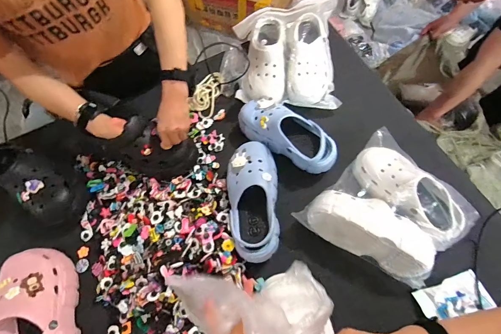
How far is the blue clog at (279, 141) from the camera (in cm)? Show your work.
Opposite edges: (241, 107), (336, 161)
Physical size ≈ 26.6 cm
Size in the image = sqrt((336 - 241)^2 + (161 - 107)^2) = 109 px
Focal length ≈ 280 px
Distance = focal length * physical size / size in the image = 280 * 26.6 / 109 = 68.3 cm
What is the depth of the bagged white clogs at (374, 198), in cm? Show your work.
Opposite edges: (319, 193), (424, 285)
Physical size ≈ 29.4 cm
Size in the image = sqrt((424 - 319)^2 + (285 - 193)^2) = 140 px
Distance = focal length * physical size / size in the image = 280 * 29.4 / 140 = 58.8 cm
